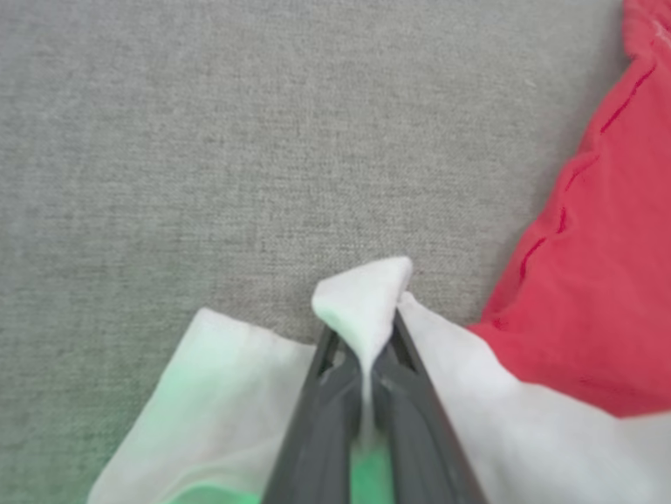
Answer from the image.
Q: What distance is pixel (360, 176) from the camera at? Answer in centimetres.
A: 13.1cm
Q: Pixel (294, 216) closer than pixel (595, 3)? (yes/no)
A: Yes
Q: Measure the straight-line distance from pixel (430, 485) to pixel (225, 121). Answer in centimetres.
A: 11.7cm
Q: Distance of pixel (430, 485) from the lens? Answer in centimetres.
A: 5.8cm
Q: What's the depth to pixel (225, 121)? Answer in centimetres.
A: 13.7cm
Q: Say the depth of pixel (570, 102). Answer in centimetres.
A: 15.9cm
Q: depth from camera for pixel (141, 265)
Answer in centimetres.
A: 11.1cm
